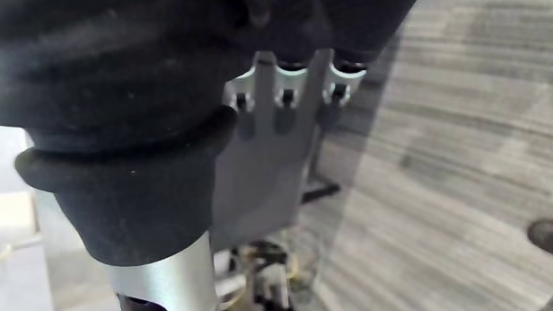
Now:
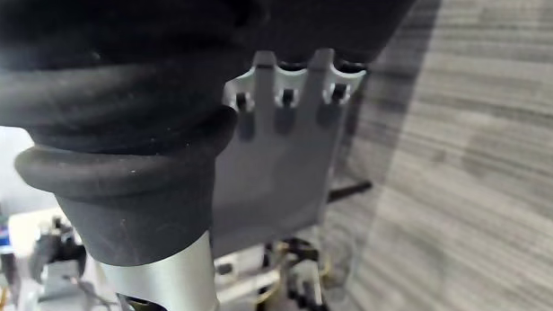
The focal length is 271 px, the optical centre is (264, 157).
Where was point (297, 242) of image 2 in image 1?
[266, 245]
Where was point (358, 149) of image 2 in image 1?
[328, 153]
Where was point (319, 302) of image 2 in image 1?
[285, 305]
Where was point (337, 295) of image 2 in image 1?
[303, 297]
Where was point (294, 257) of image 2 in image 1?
[262, 261]
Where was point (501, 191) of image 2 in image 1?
[459, 194]
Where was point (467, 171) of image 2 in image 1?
[429, 174]
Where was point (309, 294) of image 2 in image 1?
[276, 298]
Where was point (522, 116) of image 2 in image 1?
[478, 124]
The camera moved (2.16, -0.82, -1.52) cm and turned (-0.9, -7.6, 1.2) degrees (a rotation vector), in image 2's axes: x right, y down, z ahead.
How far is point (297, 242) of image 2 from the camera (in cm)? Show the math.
In image 1: (266, 245)
Lens distortion: small
With the camera's turn undone = (266, 245) rotated by (0.9, 7.6, -1.2) degrees = (304, 241)
Shift in x = 304 − 297 = 7 px, too small to triangulate
Depth by eye ≈ 108.8 cm
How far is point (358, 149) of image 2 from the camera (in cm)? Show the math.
In image 1: (328, 153)
Lens distortion: small
With the camera's turn undone = (328, 153) rotated by (0.9, 7.6, -1.2) degrees = (367, 147)
Shift in x = 367 − 358 = 9 px, too small to triangulate
Depth by eye ≈ 83.3 cm
